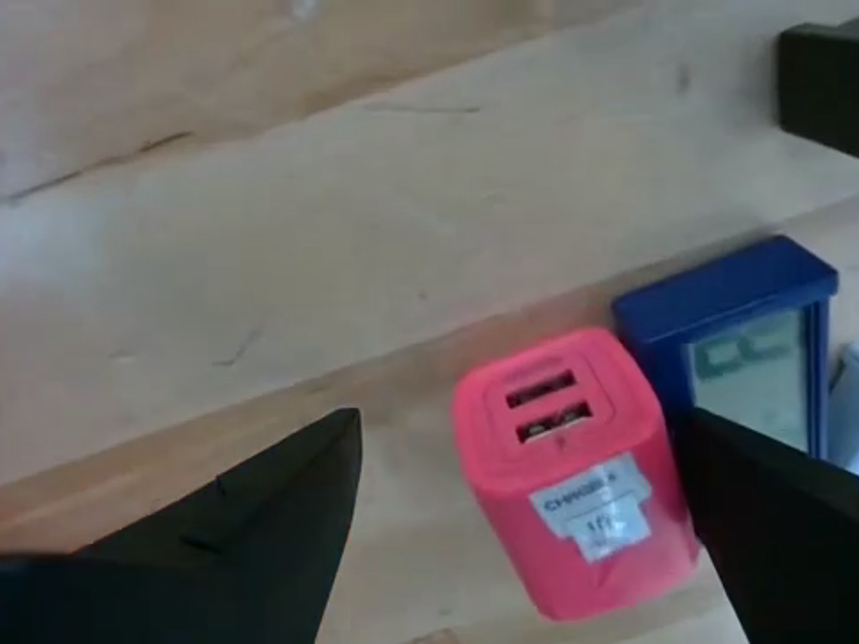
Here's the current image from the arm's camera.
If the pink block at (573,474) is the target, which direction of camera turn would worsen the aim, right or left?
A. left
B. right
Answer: A
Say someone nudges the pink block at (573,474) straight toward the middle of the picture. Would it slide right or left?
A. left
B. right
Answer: A
